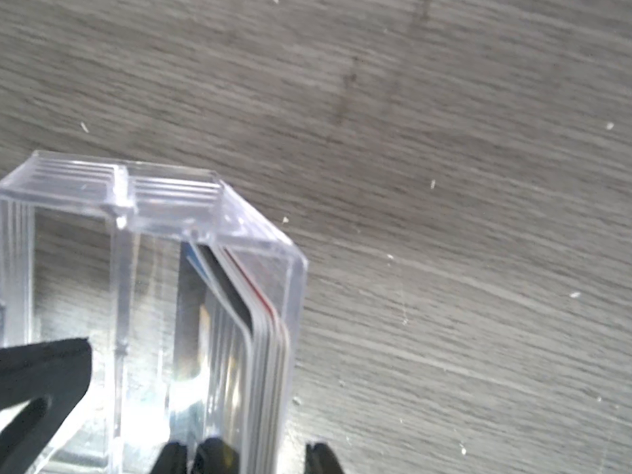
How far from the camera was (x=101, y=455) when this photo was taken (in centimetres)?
15.1

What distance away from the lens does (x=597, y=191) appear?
0.14 metres

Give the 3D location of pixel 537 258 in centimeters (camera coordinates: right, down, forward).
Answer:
(6.3, 0.5, 14.4)

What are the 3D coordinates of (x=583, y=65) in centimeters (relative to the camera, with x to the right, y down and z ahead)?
(7.1, -4.4, 13.2)

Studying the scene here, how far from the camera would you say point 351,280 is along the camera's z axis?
142 mm

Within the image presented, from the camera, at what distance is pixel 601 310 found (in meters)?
0.15

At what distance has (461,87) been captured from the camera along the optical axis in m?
0.13

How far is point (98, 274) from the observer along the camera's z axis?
5.32 inches

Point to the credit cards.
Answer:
(259, 393)

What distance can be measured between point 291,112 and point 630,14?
0.303 ft

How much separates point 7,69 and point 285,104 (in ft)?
0.27

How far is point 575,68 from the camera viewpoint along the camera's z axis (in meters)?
0.13

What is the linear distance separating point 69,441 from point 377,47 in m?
0.15

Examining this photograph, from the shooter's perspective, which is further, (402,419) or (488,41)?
(402,419)

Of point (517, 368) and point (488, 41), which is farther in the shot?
point (517, 368)

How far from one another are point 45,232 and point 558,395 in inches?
6.49

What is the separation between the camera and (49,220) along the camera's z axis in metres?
0.13
